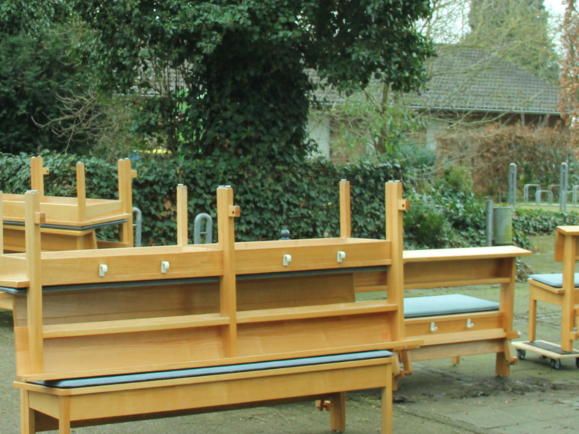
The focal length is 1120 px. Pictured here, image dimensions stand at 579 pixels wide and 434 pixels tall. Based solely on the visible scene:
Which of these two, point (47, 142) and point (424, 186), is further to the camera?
point (424, 186)

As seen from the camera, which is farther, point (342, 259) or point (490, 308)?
point (490, 308)

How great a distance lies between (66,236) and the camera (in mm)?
9292

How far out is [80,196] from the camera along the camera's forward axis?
30.2ft

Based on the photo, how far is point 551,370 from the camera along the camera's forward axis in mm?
8591

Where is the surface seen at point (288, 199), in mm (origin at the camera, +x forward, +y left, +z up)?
(14245, 25, 221)

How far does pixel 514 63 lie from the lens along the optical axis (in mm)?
36578

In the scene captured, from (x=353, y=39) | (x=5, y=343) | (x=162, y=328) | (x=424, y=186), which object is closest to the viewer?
(x=162, y=328)

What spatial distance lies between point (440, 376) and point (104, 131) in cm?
840

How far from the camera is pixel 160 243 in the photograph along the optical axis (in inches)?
510

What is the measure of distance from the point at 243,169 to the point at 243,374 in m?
8.54

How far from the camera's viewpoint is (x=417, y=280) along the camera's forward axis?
7.57 meters

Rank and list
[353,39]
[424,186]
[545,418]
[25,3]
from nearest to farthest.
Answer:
[545,418]
[353,39]
[25,3]
[424,186]

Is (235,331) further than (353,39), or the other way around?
(353,39)

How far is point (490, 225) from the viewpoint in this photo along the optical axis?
17666 mm

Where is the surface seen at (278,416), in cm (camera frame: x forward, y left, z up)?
(684, 7, -119)

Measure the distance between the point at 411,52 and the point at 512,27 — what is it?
54.2 ft

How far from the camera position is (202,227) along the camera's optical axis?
11.9 metres

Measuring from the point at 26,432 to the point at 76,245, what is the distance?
3975mm

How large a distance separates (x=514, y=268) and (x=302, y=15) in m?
6.00

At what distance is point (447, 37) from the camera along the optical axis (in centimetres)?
2351

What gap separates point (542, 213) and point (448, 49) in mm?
3888

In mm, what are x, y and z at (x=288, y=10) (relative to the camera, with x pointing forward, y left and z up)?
(12739, 7, 2353)
